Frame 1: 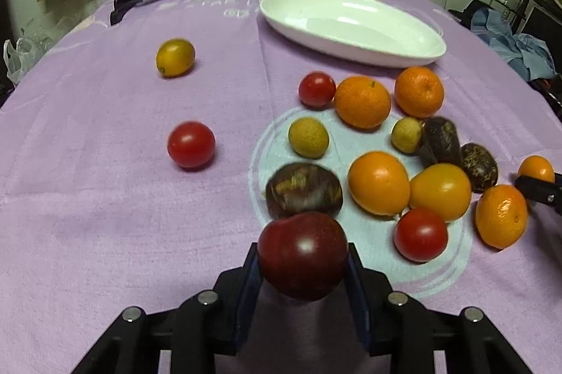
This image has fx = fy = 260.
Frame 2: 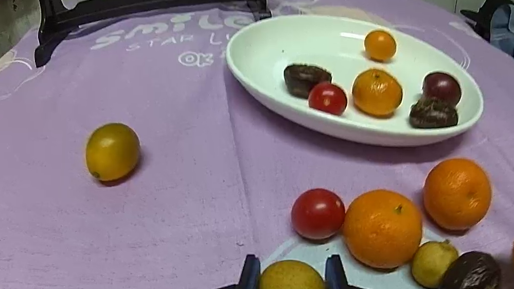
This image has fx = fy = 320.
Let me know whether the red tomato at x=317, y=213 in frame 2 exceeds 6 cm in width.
No
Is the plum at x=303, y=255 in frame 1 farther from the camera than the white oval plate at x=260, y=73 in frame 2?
No
